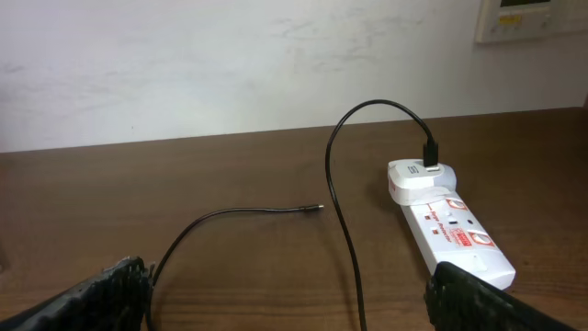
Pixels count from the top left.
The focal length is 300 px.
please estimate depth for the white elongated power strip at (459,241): About 283 mm.
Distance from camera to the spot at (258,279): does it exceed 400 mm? No.
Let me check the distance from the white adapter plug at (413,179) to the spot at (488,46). About 378 mm.
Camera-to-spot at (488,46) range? About 530 mm.
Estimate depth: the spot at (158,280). About 310 mm.
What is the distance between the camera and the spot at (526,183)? About 393 mm.
